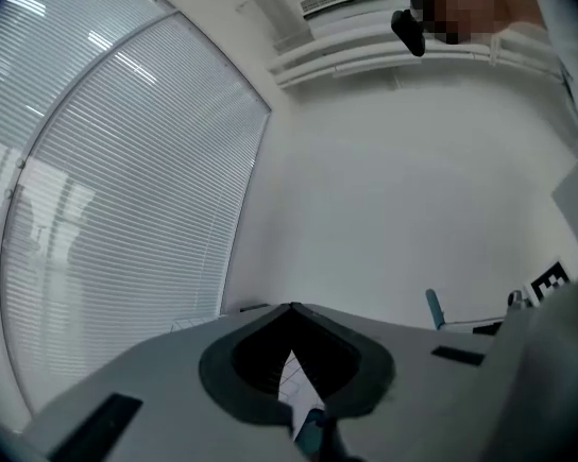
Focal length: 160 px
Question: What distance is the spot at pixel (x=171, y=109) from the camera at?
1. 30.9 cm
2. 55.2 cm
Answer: 2

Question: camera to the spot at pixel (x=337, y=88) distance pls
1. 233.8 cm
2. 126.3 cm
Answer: 2

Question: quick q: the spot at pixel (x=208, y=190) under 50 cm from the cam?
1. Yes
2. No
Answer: 2

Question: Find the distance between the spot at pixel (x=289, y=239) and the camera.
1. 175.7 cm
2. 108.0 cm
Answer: 2

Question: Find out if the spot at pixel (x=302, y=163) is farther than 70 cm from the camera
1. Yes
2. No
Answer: 1

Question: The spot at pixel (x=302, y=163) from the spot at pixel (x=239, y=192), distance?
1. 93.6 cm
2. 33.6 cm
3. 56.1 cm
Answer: 3

